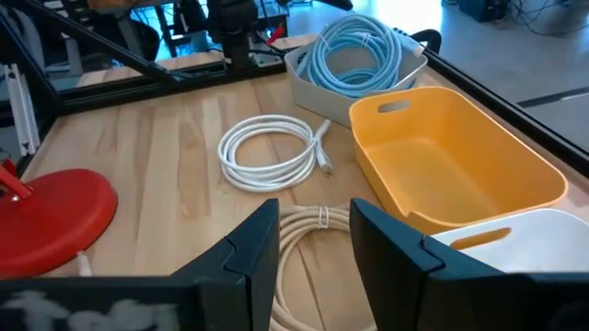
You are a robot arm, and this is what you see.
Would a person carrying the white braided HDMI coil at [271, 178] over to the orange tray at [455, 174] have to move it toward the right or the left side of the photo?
right
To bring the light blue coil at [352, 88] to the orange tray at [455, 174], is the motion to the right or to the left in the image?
right
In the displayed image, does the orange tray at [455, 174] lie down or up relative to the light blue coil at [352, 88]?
down
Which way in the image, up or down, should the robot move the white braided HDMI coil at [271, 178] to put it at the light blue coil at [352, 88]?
up
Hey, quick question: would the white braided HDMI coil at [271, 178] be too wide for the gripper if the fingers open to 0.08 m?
yes
